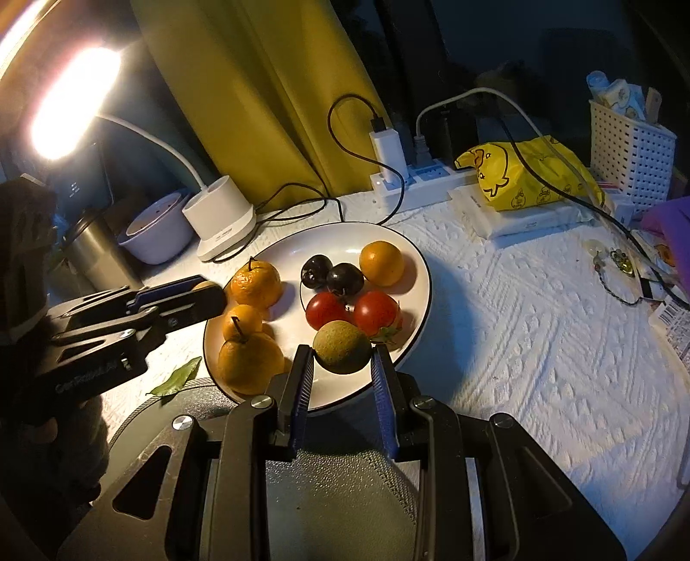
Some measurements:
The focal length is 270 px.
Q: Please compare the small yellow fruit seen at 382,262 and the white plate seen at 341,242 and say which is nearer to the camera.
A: the small yellow fruit
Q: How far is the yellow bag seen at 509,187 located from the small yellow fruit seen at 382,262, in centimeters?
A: 13.0 cm
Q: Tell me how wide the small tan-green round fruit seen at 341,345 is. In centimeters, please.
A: 2.6 cm
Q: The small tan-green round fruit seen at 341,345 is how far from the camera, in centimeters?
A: 11.2 cm
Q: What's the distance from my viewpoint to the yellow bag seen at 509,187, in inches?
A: 7.1 in
